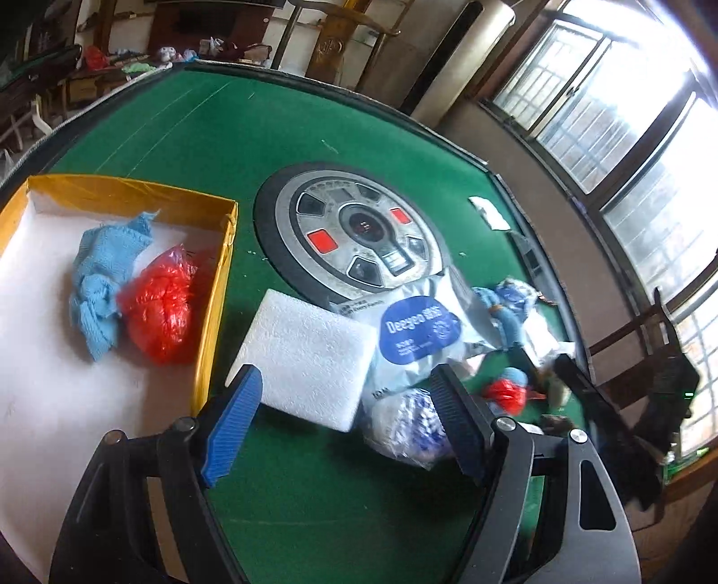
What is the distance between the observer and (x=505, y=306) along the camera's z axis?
0.27 metres

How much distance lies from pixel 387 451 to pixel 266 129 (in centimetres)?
38.4

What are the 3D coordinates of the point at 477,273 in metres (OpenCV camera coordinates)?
(0.169, -0.029, 0.328)

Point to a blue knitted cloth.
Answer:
(103, 274)

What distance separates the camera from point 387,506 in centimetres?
14.6

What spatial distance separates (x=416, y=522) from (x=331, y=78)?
1230mm

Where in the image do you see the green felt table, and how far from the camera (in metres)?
[188,134], 0.254 metres

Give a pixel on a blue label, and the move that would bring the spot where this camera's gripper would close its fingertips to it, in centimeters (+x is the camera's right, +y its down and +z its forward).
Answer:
(417, 332), offset (5.1, -0.9, 6.2)

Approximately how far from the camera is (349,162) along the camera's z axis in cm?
34.2

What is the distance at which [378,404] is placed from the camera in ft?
0.54

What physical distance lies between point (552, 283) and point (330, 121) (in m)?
0.51

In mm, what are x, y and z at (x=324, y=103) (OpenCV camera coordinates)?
(-41, -373, 444)

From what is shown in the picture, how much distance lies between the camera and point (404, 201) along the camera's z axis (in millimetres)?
342

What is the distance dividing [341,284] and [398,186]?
208mm

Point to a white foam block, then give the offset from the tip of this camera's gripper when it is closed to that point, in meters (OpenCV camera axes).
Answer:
(310, 354), offset (-0.021, 0.000, 0.029)

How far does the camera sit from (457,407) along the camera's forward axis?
0.08 meters

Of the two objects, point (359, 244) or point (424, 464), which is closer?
point (424, 464)

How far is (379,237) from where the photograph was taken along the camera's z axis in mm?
280

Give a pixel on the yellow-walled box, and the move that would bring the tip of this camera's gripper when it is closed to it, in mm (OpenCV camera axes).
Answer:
[215, 287], offset (-69, -39, 5)

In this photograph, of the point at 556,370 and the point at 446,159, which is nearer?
the point at 556,370

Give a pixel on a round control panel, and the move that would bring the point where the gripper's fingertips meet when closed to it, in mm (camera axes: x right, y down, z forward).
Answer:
(359, 229), offset (14, -102, 144)

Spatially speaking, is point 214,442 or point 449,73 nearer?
point 214,442

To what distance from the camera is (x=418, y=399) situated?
16.5 centimetres
